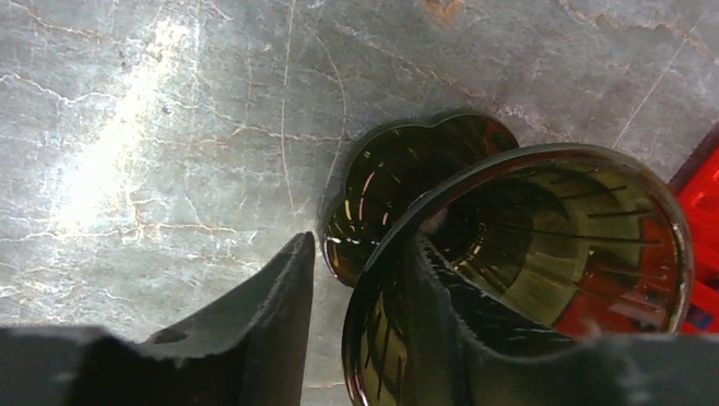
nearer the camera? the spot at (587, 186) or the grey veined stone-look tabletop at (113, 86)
The spot at (587, 186).
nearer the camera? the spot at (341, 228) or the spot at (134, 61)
The spot at (134, 61).
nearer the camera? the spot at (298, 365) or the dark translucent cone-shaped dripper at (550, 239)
The spot at (298, 365).
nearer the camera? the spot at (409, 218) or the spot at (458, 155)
The spot at (409, 218).
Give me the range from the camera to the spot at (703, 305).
7.1 in.
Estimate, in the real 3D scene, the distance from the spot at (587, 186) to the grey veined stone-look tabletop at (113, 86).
6.3 in.
